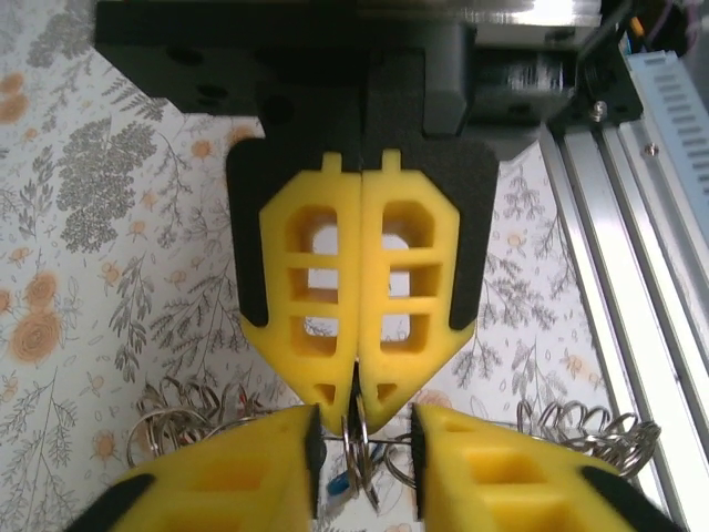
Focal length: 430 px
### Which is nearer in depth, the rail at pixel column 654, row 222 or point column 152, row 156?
rail at pixel column 654, row 222

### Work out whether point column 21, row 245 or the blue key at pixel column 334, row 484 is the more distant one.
point column 21, row 245

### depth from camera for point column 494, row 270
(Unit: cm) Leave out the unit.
31.7

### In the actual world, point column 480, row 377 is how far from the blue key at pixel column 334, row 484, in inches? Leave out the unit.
4.7

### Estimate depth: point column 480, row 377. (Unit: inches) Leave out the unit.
11.4

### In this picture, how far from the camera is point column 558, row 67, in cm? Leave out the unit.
10.0

